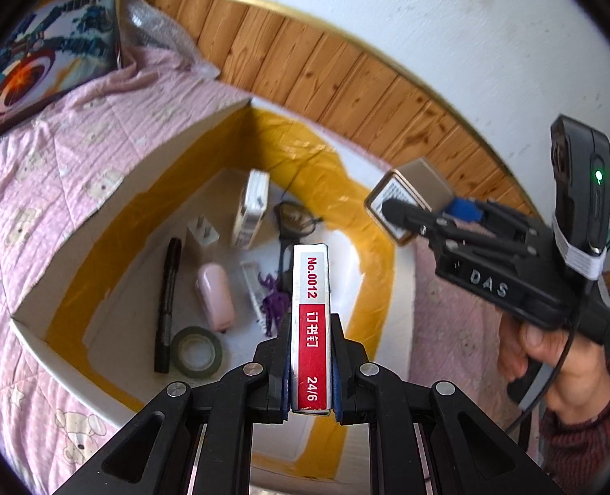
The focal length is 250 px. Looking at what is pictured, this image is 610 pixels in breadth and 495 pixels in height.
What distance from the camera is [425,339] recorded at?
1.098ft

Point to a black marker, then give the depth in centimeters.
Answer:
(168, 304), 19.9 centimeters

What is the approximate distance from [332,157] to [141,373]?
0.979ft

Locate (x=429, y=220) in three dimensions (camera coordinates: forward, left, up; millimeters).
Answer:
(140, -76, 17)

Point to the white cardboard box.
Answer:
(400,287)

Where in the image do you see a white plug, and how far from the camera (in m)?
(203, 235), 0.220 m

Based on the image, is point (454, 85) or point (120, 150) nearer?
point (120, 150)

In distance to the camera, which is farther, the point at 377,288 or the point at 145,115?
the point at 145,115

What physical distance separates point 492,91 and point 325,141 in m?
0.493

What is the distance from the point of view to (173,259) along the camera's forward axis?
0.730 feet

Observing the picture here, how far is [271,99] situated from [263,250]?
16.91 inches

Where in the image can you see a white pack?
(252, 206)

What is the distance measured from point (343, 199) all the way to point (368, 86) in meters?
0.342

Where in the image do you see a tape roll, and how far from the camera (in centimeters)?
(197, 350), 19.4 centimeters

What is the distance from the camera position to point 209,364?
0.633 ft

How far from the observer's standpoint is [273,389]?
2.77 inches

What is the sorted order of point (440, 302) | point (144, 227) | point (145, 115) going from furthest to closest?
point (440, 302), point (145, 115), point (144, 227)

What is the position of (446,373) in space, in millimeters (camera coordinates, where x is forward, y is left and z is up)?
(317, -227, -199)

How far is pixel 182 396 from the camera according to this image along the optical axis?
0.201 feet

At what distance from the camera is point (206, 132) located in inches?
8.30

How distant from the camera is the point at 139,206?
0.548ft

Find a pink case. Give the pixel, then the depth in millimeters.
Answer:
[215,298], 201 millimeters

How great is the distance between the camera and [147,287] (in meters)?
0.206
